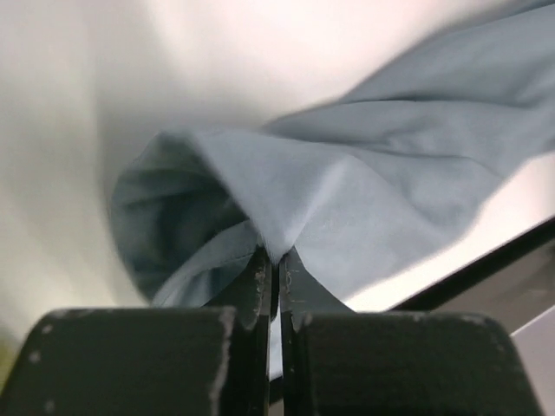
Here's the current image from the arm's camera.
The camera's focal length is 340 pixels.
Roughly how much farther back than pixel 333,147 is pixel 534,175?
(A) 50.6 cm (B) 25.2 cm (C) 12.5 cm
C
What depth does the camera see pixel 334,299 at?
(A) 14.3 cm (B) 24.2 cm (C) 5.0 cm (D) 8.4 cm
D
Of the two, pixel 337,80 and pixel 322,297, which one is farther back?
(A) pixel 322,297 (B) pixel 337,80
B
Let me know the depth of pixel 304,106.
(A) 38.8 cm (B) 21.7 cm (C) 12.2 cm
B
From the camera, how far is pixel 446,14?
(A) 35.0 cm (B) 23.3 cm
B
How long would a straight line from pixel 334,299 to pixel 304,106 be?
(A) 16.0 cm (B) 24.8 cm (C) 38.2 cm (D) 10.4 cm
A
Any idea how far pixel 446,14 is from pixel 322,297?
(A) 24.1 cm (B) 46.2 cm (C) 12.6 cm
A
Pixel 333,147 to pixel 534,175, how far?
(A) 25.6 cm (B) 55.4 cm
A
